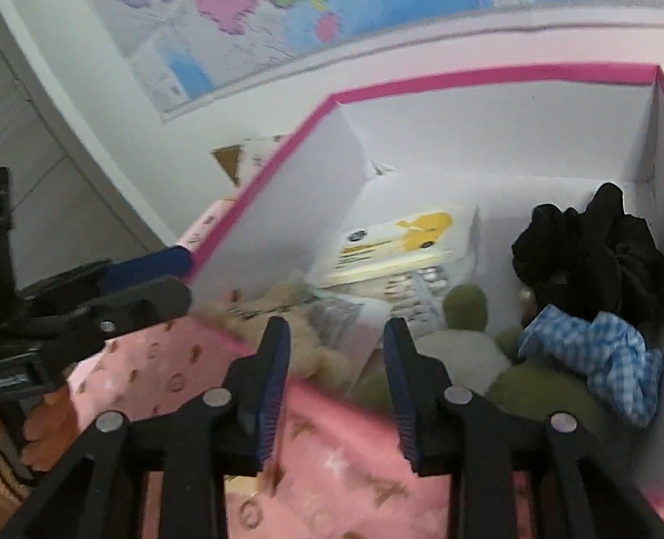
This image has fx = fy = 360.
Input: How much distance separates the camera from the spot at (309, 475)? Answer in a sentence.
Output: The camera sees the spot at (309, 475) at a depth of 20.3 cm.
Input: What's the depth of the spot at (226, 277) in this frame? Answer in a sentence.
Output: The camera sees the spot at (226, 277) at a depth of 27.5 cm.
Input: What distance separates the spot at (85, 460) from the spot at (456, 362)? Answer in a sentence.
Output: The distance from the spot at (85, 460) to the spot at (456, 362) is 15.8 cm.
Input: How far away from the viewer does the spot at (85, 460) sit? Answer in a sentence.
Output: From the lens, the spot at (85, 460) is about 5.5 cm away.
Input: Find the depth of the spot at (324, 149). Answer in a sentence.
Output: Seen from the camera, the spot at (324, 149) lies at a depth of 32.0 cm.
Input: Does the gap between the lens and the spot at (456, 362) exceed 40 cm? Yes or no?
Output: No
